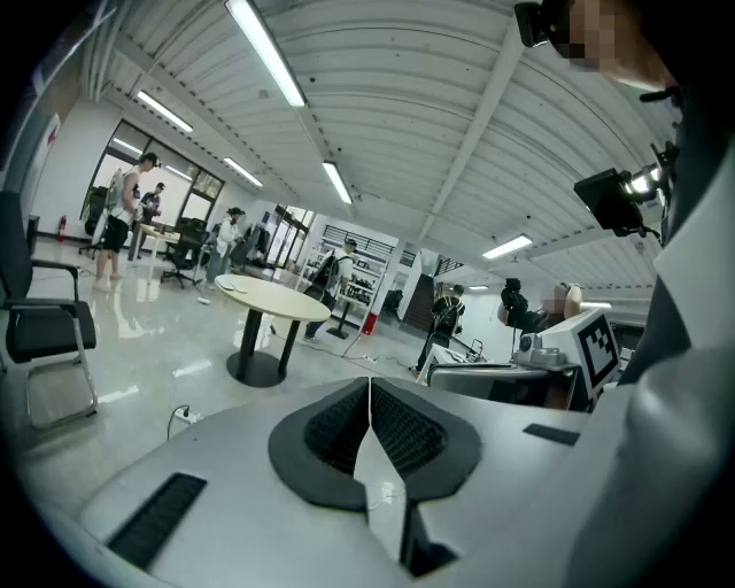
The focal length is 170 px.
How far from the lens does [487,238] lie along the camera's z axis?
3033 millimetres

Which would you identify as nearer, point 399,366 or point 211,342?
point 211,342

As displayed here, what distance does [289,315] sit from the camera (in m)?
1.02

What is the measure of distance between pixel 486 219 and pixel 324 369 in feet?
11.20

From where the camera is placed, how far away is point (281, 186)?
3997mm

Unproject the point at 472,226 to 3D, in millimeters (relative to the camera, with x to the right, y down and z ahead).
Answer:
(2023, -1285, 2974)

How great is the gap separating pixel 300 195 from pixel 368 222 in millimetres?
2270

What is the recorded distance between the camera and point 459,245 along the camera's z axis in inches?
158.67

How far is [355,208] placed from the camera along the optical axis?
14.242 feet

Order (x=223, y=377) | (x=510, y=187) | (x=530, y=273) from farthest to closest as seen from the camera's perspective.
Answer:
(x=530, y=273)
(x=510, y=187)
(x=223, y=377)

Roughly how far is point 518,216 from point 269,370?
3.76 m

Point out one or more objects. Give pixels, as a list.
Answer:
- table (272, 300)

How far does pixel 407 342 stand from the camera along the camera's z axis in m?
4.50

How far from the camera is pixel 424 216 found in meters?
3.42

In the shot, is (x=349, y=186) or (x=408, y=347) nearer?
(x=349, y=186)

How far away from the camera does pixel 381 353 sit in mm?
3176

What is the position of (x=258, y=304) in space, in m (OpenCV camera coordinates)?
(-0.667, 0.075, 0.954)

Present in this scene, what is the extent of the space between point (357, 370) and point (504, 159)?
306.4cm
